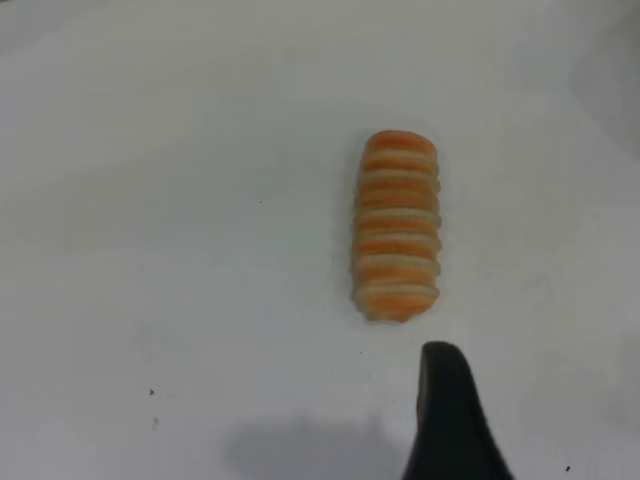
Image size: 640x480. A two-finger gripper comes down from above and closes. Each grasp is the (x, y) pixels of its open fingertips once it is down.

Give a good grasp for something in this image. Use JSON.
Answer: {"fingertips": [[339, 225], [452, 228]]}

